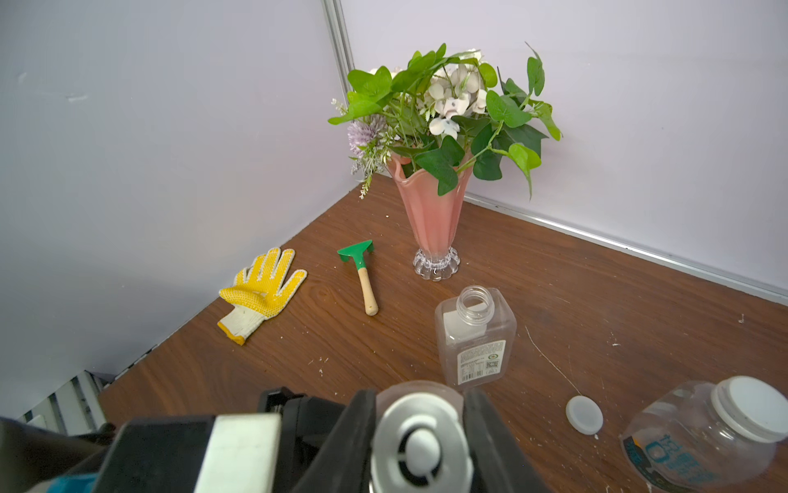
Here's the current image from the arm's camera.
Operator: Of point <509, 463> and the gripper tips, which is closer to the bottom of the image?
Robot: Point <509, 463>.
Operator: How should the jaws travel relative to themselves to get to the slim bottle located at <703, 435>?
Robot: 10.1 inches right, 6.2 inches down, 3.5 inches forward.
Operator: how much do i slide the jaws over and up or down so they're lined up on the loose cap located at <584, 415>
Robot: 8.9 inches right, 9.9 inches down.
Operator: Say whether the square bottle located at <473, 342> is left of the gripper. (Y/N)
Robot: N.
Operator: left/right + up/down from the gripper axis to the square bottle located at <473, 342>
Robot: 2.9 inches right, 5.8 inches down.
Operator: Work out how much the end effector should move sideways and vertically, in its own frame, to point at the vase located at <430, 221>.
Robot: 1.4 inches right, 3.1 inches down.
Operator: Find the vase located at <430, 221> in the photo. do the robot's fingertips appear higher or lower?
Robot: Lower.
